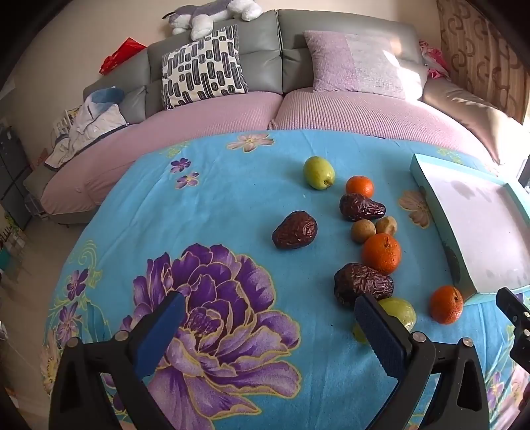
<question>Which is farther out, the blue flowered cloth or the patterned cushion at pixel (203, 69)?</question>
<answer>patterned cushion</answer>
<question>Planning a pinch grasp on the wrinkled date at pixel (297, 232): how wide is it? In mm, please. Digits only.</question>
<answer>41</answer>
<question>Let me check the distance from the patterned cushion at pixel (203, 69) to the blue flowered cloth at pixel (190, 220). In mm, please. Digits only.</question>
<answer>768</answer>
